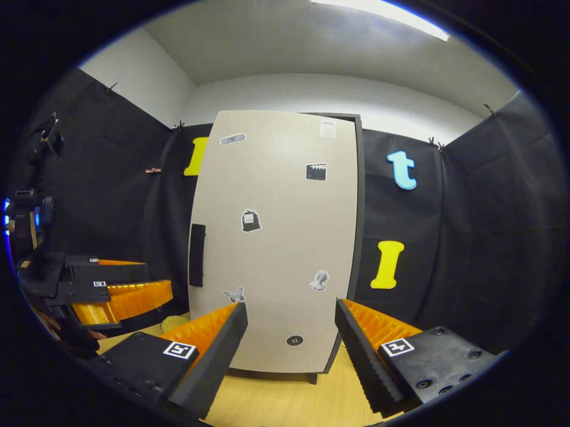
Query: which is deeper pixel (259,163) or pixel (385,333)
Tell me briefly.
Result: Farther: pixel (259,163)
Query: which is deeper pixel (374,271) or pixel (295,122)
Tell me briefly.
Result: Farther: pixel (374,271)
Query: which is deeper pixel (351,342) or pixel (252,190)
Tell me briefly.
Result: Farther: pixel (252,190)
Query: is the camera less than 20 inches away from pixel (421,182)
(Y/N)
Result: N
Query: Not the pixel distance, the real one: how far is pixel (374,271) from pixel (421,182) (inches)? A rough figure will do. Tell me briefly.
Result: I'd say 27 inches.
